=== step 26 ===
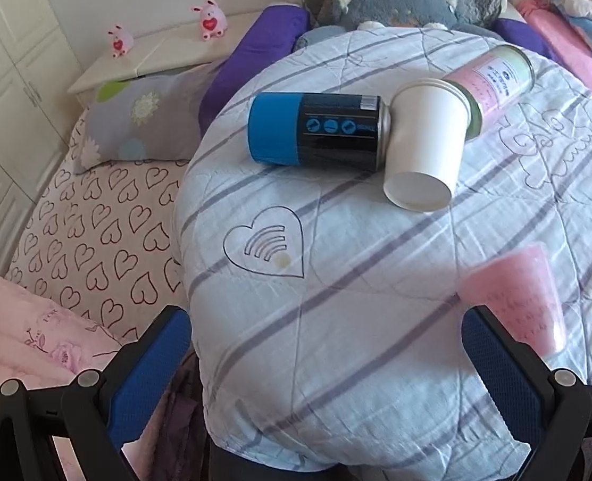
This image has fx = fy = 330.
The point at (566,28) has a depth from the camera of 25.5 inches.
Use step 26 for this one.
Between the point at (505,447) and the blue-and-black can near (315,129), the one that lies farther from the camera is the blue-and-black can near (315,129).
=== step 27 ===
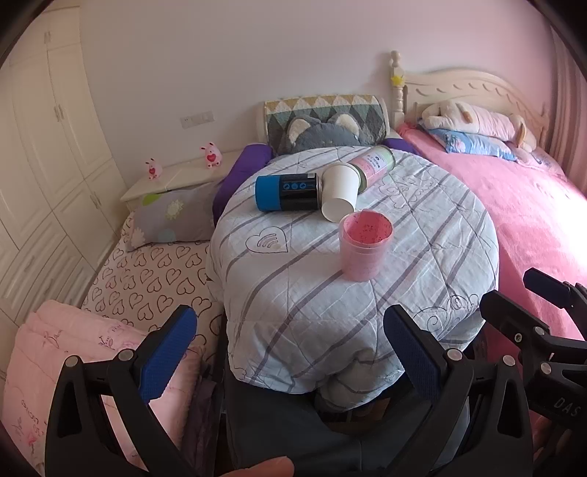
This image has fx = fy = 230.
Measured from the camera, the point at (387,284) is 10.5 inches away.
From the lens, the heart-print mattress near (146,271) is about 38.5 inches away.
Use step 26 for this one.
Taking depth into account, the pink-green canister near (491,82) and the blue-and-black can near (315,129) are 6.8 inches apart.
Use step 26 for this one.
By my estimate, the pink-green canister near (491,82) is 9.3 inches from the camera.
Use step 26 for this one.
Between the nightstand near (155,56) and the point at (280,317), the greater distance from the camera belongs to the nightstand near (155,56).
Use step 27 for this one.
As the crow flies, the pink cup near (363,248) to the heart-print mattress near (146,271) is 43.3 inches.
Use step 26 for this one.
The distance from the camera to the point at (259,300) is 9.2 inches.
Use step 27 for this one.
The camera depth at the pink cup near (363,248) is 9.4 inches.
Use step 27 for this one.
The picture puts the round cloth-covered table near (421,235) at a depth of 12.5 inches.
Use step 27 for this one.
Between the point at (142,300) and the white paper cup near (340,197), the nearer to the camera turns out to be the white paper cup near (340,197).
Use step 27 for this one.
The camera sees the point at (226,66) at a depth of 41.7 inches.
